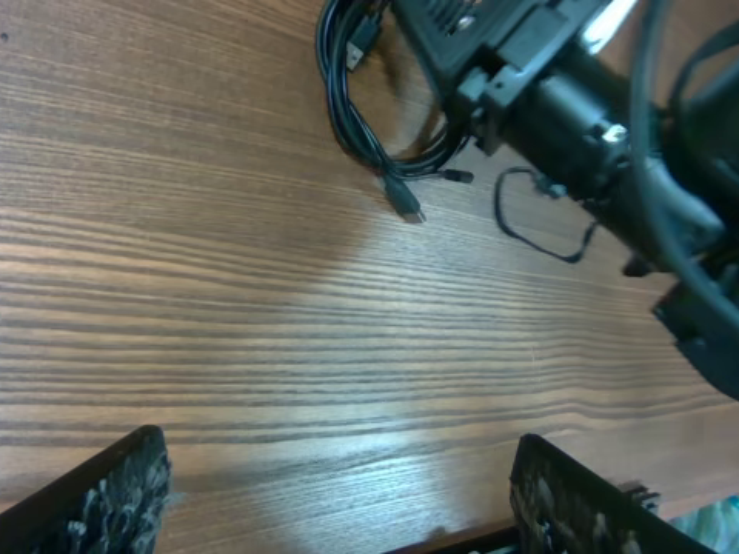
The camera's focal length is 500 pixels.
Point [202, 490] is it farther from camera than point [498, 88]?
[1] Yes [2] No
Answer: 1
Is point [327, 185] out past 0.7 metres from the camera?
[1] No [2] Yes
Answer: 1
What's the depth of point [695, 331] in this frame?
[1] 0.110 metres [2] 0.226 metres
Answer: 2
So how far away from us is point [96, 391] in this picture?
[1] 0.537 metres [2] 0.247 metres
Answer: 2
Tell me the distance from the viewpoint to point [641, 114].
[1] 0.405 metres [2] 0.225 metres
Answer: 2
